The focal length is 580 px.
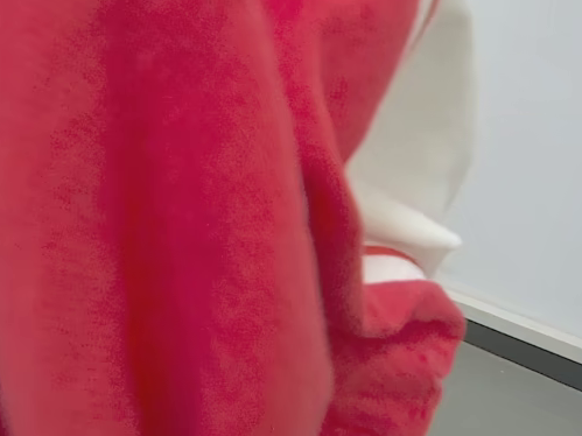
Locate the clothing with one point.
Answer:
(37, 202)

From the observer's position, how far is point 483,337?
78.9 cm

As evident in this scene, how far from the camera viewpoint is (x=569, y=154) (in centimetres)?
63.6

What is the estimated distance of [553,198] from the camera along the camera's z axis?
66.8 centimetres

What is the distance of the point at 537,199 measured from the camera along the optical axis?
0.680m

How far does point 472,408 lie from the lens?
0.690 meters

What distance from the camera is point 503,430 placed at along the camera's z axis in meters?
0.662

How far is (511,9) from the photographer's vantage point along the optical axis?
0.607 meters

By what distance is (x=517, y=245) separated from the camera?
0.723 metres

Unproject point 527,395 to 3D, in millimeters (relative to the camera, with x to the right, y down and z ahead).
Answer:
(275, 210, 700)

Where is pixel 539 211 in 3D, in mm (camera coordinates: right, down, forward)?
(273, -6, 685)
